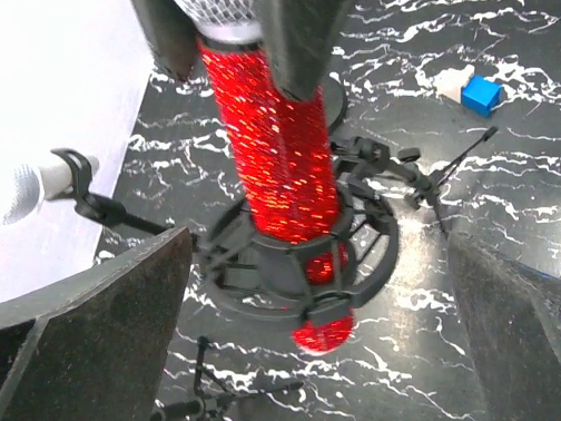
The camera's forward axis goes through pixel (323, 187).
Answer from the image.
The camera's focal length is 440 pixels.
**Along the camera's axes (x forward, y left, z up), how many mm is the white microphone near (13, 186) from the gripper's fingertips in x, in y, and in z? Make each value positive if it lies on that axis's positive side of the fingertips.**
[96, 174, 19]

